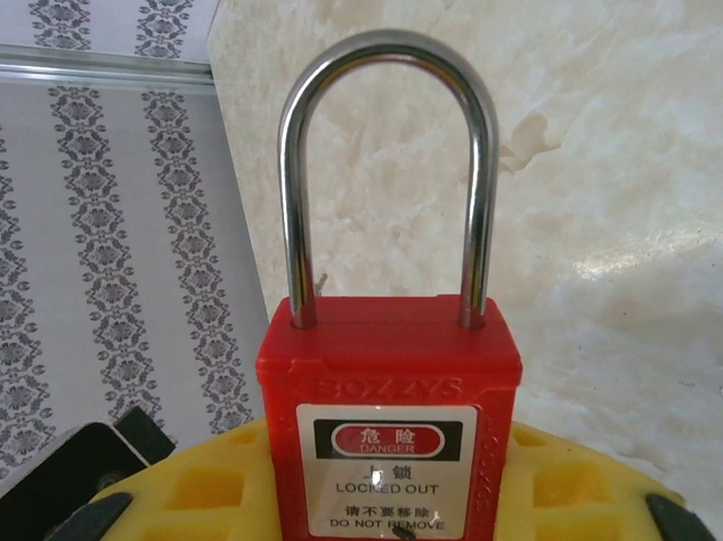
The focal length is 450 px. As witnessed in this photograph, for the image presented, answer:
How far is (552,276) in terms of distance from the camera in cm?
27.5

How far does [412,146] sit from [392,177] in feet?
0.118

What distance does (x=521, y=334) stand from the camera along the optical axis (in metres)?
0.302

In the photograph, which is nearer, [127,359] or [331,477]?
[331,477]

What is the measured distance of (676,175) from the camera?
21.2cm

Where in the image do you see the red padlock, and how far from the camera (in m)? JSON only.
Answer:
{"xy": [394, 374], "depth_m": 0.065}

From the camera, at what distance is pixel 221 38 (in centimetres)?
68.5

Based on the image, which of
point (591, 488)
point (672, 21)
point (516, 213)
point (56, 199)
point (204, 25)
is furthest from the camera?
point (204, 25)

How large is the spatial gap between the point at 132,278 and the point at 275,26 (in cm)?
42.8

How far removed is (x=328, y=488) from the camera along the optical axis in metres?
0.074

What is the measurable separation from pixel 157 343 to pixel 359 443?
70.4cm

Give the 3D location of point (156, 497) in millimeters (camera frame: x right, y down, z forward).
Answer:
(-31, 34, 66)

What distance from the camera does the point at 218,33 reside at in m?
0.695

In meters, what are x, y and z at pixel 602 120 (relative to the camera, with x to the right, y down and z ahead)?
(0.128, -0.080, 0.236)

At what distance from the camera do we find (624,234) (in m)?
0.236

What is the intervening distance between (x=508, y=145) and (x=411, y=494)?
0.850 ft

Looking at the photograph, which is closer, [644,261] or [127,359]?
[644,261]

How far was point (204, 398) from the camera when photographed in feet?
2.326
